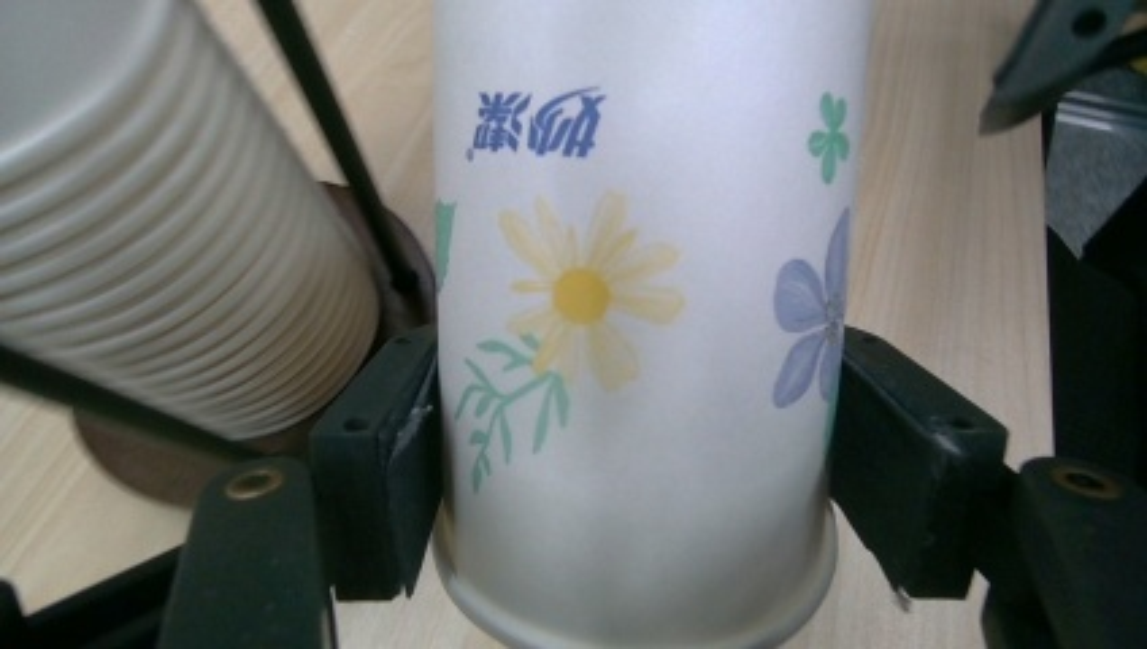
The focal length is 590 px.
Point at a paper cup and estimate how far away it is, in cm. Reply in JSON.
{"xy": [647, 120], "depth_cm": 5.2}
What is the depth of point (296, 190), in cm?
12.5
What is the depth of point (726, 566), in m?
0.061
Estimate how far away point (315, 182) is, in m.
0.139
